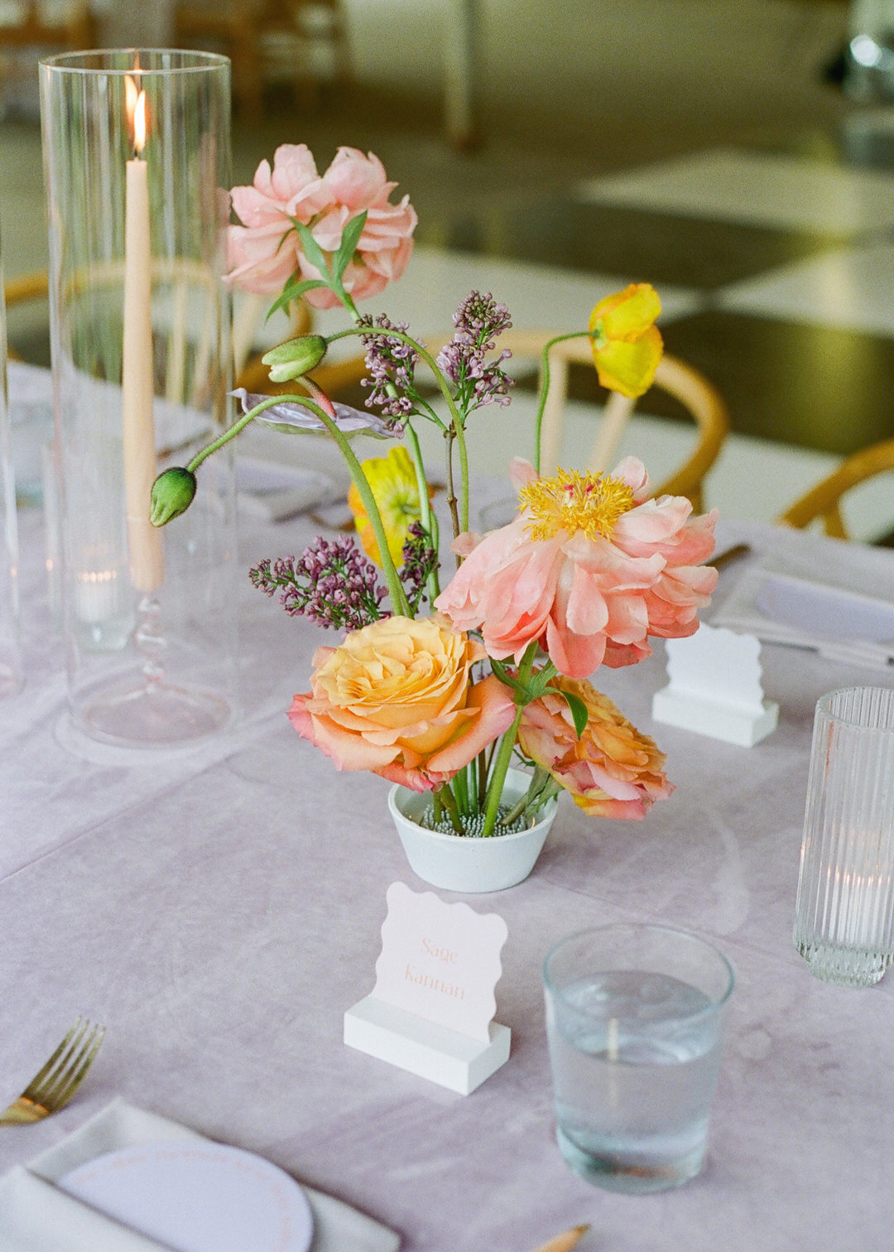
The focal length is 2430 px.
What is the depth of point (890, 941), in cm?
122.6
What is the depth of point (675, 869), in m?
1.34
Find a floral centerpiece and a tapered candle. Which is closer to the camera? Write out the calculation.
Floral centerpiece: at (507, 585), depth ≈ 108.8 cm
Tapered candle: at (141, 362), depth ≈ 139.5 cm
Comparison: 108.8 < 139.5
Answer: floral centerpiece
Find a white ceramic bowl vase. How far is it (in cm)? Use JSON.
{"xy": [468, 851], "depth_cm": 127.3}
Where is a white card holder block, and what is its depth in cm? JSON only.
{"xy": [425, 1046], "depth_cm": 115.1}
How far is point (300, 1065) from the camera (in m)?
1.16
